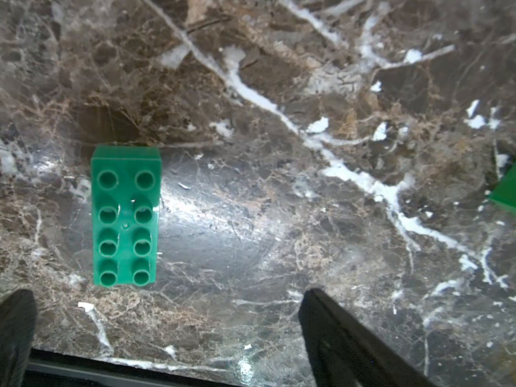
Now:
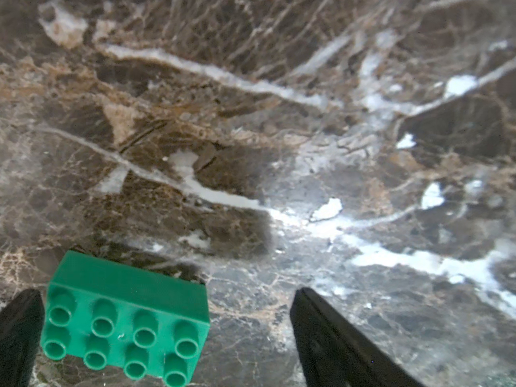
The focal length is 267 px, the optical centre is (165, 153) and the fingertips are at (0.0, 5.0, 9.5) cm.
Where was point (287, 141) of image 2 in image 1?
[308, 62]
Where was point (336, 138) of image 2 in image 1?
[338, 71]
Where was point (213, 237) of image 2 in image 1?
[236, 129]
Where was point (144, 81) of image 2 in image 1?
out of view
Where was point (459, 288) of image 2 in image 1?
[378, 205]
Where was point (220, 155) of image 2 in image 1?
[261, 60]
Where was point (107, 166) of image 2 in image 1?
[173, 41]
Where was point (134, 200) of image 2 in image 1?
[185, 79]
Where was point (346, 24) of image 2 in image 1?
out of view
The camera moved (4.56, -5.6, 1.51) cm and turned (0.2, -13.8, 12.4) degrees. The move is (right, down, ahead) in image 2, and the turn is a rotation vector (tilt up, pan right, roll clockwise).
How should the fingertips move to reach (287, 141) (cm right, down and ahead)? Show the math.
Match in image 1: (308, 62)
Lens distortion: small
Corrected for the turn = (308, 62) rotated by (-0.2, 13.8, -12.4) degrees = (375, 6)
Parallax in y = 6 - 141 = -135 px
Pixels from centre = 6 - 153 = -147 px
Depth = (focal length * move down - pixels from centre * move ahead) / parallax = (267 * (-5.6) - (-147) * 1.51) / (-135) = (-1495.2 - (-221.97)) / (-135) = -1273.23 / (-135) = 9.4 cm
Right of the camera = (x - centre x) * depth / focal length = (287 - 165) * 9.4 / 267 = 4.3 cm
Down from the camera = (y - centre y) * depth / focal length = (141 - 153) * 9.4 / 267 = -0.4 cm
Offset = (right, down, depth) - fingertips = (4.3, -0.4, 9.4) - (0.0, 5.0, 9.5) = (4.3, -5.4, -0.1) cm
Is that point where the fingertips would close? no
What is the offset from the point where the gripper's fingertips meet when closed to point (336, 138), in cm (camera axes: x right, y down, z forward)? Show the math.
Match in image 1: (338, 71)
Lens distortion: small
Corrected for the turn = (338, 71) rotated by (-0.2, 13.8, -12.4) degrees = (419, 4)
Parallax in y = 4 - 138 = -134 px
Pixels from centre = 4 - 153 = -149 px
Depth = (focal length * move down - pixels from centre * move ahead) / parallax = (267 * (-5.6) - (-149) * 1.51) / (-134) = (-1495.2 - (-224.99)) / (-134) = -1270.21 / (-134) = 9.5 cm
Right of the camera = (x - centre x) * depth / focal length = (336 - 165) * 9.5 / 267 = 6.1 cm
Down from the camera = (y - centre y) * depth / focal length = (138 - 153) * 9.5 / 267 = -0.5 cm
Offset = (right, down, depth) - fingertips = (6.1, -0.5, 9.5) - (0.0, 5.0, 9.5) = (6.1, -5.5, 0.0) cm
Is that point where the fingertips would close? no
